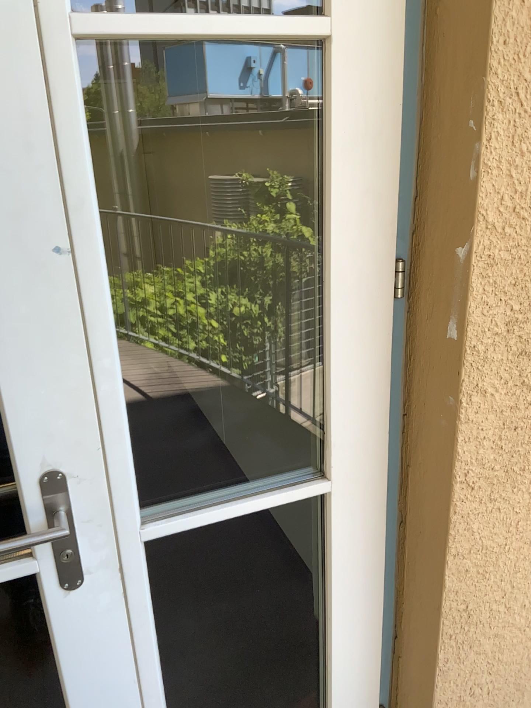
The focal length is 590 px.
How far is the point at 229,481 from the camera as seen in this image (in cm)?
293

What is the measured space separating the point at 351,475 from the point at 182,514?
330mm

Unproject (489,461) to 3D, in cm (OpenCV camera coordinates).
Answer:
(41, 21, 107)

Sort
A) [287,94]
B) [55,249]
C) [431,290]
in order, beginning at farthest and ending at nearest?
[287,94]
[431,290]
[55,249]

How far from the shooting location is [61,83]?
0.77m

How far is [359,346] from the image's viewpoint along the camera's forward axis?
1061mm

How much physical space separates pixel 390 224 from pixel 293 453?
52.7 inches

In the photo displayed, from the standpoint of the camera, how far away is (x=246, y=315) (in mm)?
2285

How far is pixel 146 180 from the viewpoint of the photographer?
3.86m

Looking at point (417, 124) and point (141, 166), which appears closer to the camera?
point (417, 124)

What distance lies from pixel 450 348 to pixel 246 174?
4.41ft

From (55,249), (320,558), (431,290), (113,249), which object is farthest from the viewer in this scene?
(113,249)

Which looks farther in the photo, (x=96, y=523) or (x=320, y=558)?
(x=320, y=558)

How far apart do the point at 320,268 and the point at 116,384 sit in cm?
39

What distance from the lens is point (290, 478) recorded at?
113 centimetres

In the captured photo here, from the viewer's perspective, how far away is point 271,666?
5.99ft

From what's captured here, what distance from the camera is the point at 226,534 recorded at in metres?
2.41

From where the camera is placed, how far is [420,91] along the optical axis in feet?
3.17

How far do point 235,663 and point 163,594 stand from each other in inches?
16.3

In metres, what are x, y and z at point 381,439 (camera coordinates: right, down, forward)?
(0.23, 0.18, 1.15)

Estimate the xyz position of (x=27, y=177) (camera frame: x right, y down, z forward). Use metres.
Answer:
(-0.32, -0.23, 0.79)

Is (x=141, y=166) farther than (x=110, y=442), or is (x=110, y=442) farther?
(x=141, y=166)

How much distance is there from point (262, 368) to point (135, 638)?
50.3 inches
